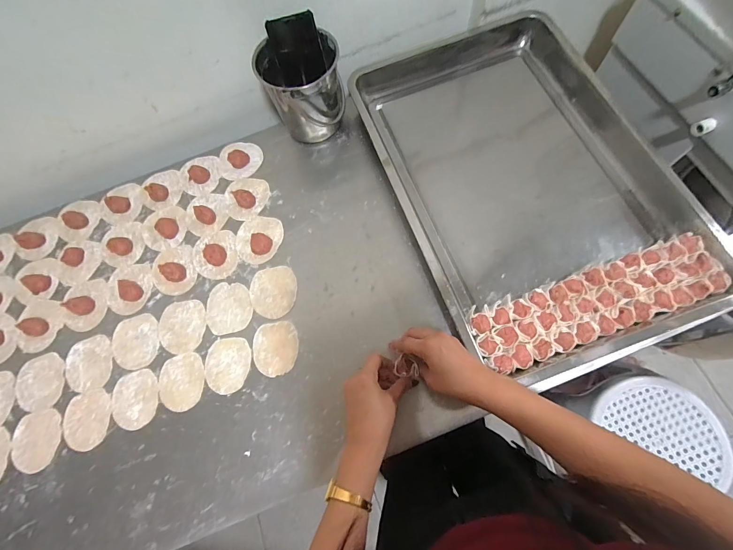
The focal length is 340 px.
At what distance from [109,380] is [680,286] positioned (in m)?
0.824

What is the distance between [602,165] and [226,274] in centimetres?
63.9

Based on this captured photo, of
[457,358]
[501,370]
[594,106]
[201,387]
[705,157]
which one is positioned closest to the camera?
[457,358]

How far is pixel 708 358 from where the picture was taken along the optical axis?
108.7 cm

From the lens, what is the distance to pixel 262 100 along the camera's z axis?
0.650 m

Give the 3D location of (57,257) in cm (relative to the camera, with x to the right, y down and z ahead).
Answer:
(-53.4, -3.0, 58.6)

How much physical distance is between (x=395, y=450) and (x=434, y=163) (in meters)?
0.471

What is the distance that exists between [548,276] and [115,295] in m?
0.685

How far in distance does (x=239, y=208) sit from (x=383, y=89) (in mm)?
350

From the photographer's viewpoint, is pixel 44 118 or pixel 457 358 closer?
pixel 457 358

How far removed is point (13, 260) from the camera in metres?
0.587

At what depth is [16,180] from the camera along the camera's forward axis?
0.587 metres

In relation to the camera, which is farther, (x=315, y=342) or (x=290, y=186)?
(x=290, y=186)

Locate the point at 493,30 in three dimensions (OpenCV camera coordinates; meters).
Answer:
(0.246, -0.473, 0.658)

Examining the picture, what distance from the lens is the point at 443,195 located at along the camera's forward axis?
57.9 cm

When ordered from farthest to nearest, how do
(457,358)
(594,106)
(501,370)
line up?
1. (594,106)
2. (501,370)
3. (457,358)

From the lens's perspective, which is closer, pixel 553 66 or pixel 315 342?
pixel 315 342

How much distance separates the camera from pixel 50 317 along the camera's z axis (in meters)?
0.550

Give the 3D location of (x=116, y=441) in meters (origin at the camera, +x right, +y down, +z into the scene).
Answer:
(-0.358, 0.238, 0.487)

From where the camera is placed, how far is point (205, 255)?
21.65 inches

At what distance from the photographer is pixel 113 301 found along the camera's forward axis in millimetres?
553

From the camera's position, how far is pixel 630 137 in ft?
1.752

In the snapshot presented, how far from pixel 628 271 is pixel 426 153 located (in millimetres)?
365
